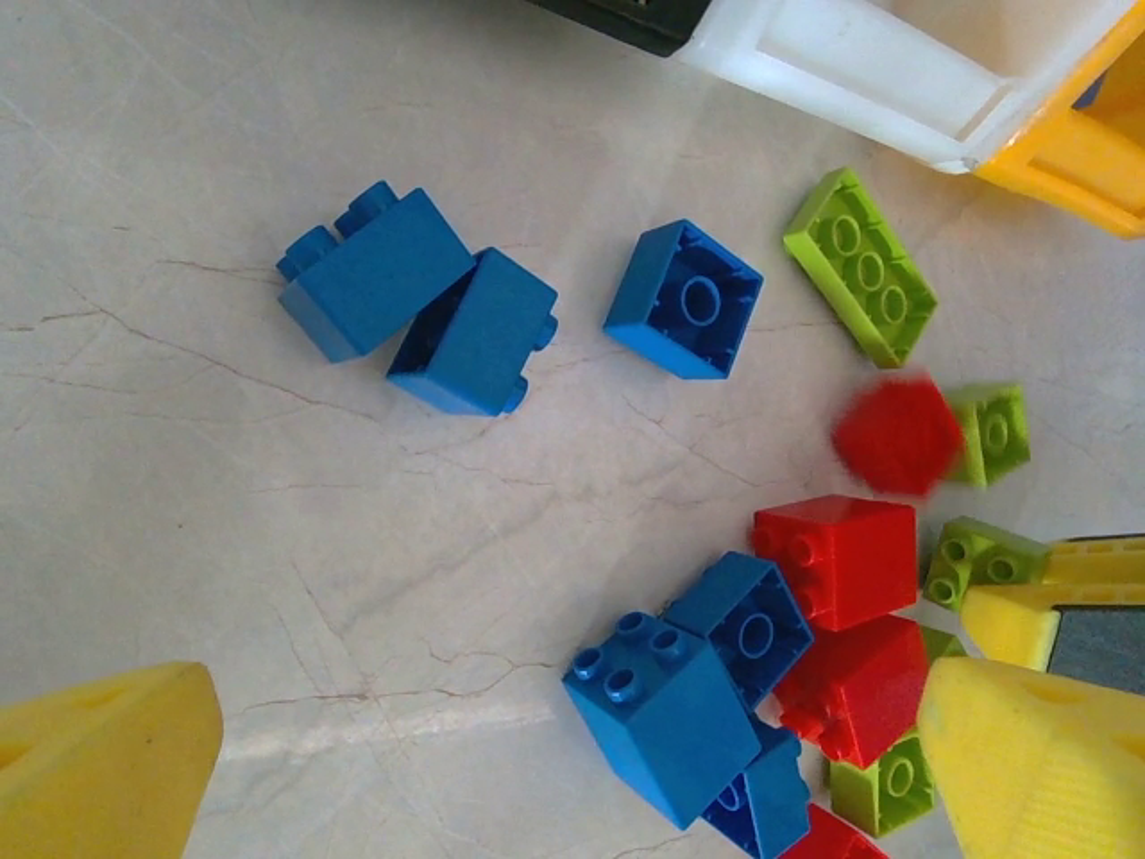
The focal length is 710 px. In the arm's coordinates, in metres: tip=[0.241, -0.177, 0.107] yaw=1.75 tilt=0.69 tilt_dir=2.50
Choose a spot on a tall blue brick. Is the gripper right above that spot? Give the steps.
Tall blue brick: pixel (355, 290)
Where the gripper would land: (375, 577)
Gap right in the image ≈ -0.012 m
Gap up in the image ≈ 0.062 m
Image right, in the arm's axes = (cos(yaw), sin(yaw)) = (cos(1.75), sin(1.75)) = (-0.178, 0.984)
Image up, in the arm's axes = (-sin(yaw), cos(yaw)) = (-0.984, -0.178)
Move = gap right * image right + gap up * image up = -0.012 * (-0.178, 0.984) + 0.062 * (-0.984, -0.178) = (-0.059, -0.023) m
Target = tip + move = (0.241, -0.177) + (-0.059, -0.023) = (0.182, -0.200) m
Distance to move = sqrt((-0.059)^2 + (-0.023)^2) = 0.063 m
Lined up (within 0.02 m)? 0.063 >= 0.02, so no
